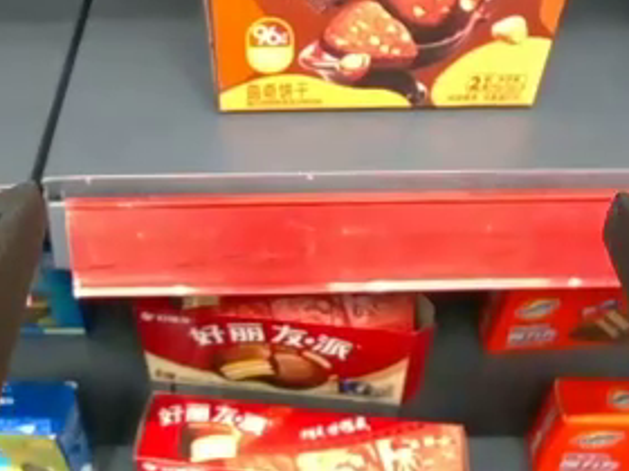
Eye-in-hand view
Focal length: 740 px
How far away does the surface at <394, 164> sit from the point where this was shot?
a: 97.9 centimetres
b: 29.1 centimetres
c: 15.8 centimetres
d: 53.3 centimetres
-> b: 29.1 centimetres
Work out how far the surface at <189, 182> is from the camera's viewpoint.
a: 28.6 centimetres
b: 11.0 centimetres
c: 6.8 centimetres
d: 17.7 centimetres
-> a: 28.6 centimetres
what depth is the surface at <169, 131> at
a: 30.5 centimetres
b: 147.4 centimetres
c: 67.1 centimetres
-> a: 30.5 centimetres
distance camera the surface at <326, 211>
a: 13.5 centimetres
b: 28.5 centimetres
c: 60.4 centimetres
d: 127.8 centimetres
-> b: 28.5 centimetres
